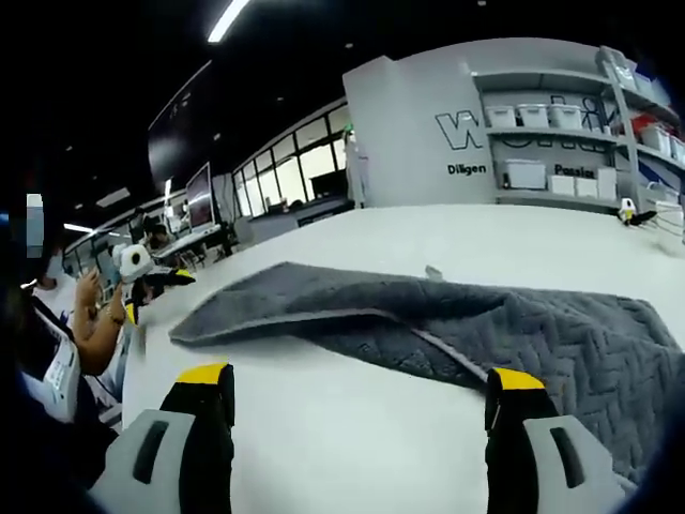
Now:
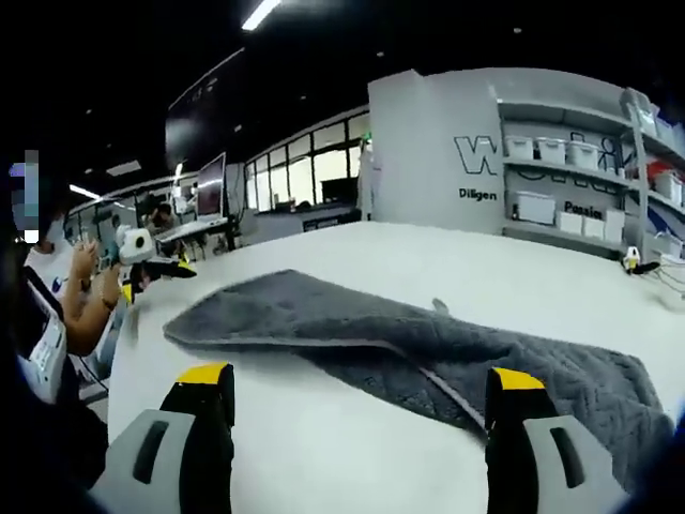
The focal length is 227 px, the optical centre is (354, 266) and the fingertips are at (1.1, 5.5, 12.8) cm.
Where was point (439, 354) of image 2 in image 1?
[429, 311]
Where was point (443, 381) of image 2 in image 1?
[438, 339]
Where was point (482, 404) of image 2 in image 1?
[481, 358]
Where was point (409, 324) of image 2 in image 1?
[395, 287]
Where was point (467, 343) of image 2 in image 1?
[457, 297]
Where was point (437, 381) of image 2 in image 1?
[432, 340]
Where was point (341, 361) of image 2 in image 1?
[335, 333]
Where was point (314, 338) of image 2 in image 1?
[304, 312]
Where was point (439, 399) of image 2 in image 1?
[436, 358]
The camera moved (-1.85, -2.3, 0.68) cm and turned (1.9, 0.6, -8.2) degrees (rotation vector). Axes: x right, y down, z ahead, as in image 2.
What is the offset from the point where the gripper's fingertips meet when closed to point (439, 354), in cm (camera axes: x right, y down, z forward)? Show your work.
Same point in image 1: (429, 311)
Lens distortion: too large to triangulate
Estimated depth: about 18.9 cm
Right of the camera: about 7.8 cm
Down from the camera: about 8.1 cm
Offset = (right, down, depth) - fingertips = (7.8, 8.1, 18.9) - (1.1, 5.5, 12.8) = (6.7, 2.6, 6.1) cm
Between the fingers? no
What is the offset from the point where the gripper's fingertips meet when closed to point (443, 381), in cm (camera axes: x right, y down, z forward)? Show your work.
Same point in image 1: (438, 339)
Lens distortion: too large to triangulate
Estimated depth: about 17.7 cm
Right of the camera: about 8.1 cm
Down from the camera: about 10.5 cm
Offset = (right, down, depth) - fingertips = (8.1, 10.5, 17.7) - (1.1, 5.5, 12.8) = (7.0, 5.0, 4.9) cm
Between the fingers? no
